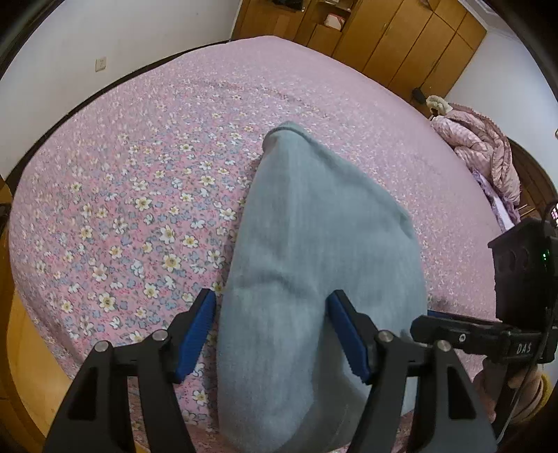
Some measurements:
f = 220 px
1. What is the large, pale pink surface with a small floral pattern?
It is a bed covered with a flowered sheet.
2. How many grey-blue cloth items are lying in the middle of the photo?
Just one
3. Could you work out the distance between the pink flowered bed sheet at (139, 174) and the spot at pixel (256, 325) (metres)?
roughly 0.144 metres
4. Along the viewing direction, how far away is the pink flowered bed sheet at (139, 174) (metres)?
0.143 metres or so.
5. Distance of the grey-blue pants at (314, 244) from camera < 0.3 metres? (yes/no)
Yes.
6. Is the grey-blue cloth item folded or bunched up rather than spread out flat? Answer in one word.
Yes
